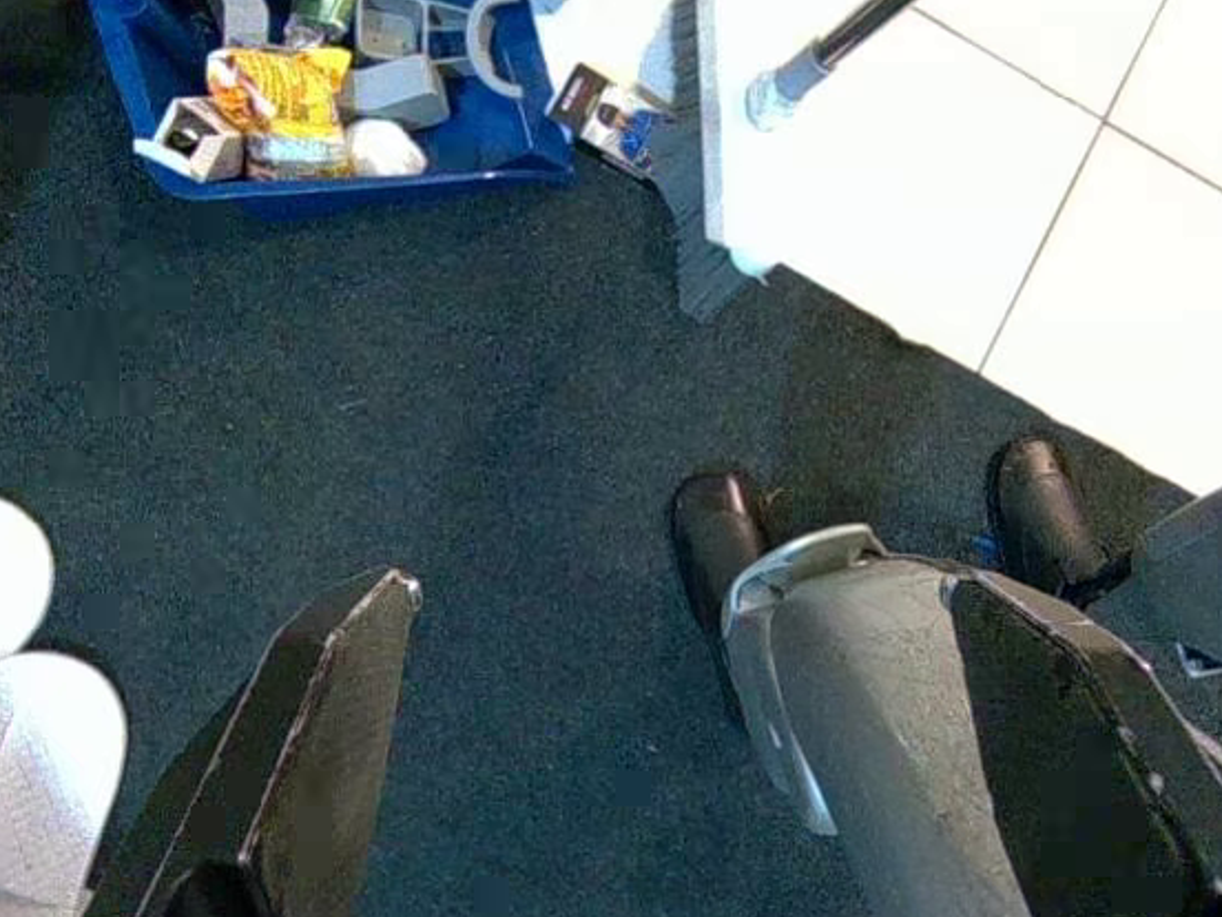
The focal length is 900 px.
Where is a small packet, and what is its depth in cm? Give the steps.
Pixel: (273, 94)
Opposite edges: (224, 114), (337, 114)
Size in the image = 337 − 224 = 113 px
Real size ≈ 6.6 cm
Distance = focal length × real size / size in the image = 900 × 6.6 / 113 = 52.6 cm
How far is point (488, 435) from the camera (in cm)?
65.0
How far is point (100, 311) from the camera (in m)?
0.626
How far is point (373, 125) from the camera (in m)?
0.601
